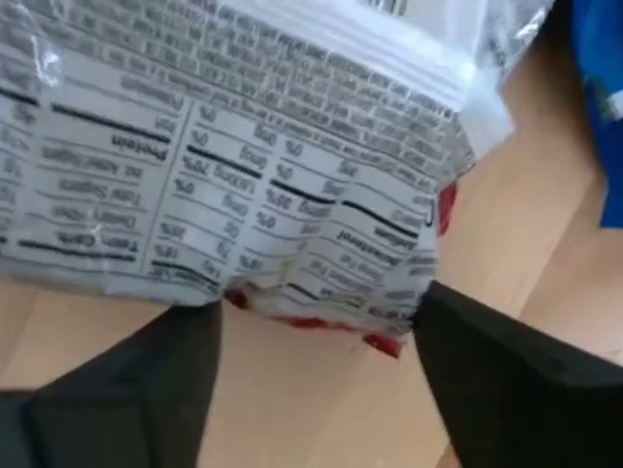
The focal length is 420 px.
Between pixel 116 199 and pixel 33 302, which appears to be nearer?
pixel 116 199

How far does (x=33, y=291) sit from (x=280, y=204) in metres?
0.08

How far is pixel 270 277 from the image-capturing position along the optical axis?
8.1 cm

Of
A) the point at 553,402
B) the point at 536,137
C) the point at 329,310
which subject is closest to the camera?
the point at 553,402

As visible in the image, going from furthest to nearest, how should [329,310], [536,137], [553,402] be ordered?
[536,137] → [329,310] → [553,402]

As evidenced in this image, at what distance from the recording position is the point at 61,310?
111mm

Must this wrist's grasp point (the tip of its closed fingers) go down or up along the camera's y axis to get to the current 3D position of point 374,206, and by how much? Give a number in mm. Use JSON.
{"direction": "up", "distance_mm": 24}

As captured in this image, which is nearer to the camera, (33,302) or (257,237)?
(257,237)

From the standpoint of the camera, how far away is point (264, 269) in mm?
79

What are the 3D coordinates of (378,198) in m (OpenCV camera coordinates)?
(0.012, -0.006, 0.076)

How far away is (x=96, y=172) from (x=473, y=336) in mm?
71

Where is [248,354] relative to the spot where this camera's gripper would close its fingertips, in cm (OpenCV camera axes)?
(-1.9, 1.8, 1.8)

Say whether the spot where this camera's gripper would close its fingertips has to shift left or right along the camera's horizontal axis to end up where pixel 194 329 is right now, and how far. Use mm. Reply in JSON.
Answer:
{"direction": "left", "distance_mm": 23}

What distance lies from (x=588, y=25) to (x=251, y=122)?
0.12 metres

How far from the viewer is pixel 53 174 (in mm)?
63

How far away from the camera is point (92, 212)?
67mm

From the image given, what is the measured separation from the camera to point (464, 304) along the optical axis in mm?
90

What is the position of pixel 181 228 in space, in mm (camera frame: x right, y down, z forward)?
(-22, -1, 71)

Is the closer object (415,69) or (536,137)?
(415,69)

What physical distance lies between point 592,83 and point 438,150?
0.10m

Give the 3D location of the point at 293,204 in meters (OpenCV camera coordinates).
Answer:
(-0.003, -0.005, 0.074)

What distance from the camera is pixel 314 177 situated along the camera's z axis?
0.238 ft

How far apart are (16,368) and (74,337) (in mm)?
18

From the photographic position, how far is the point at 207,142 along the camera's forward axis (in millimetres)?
67

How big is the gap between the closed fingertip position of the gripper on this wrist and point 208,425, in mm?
54

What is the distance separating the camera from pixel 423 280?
0.09 metres
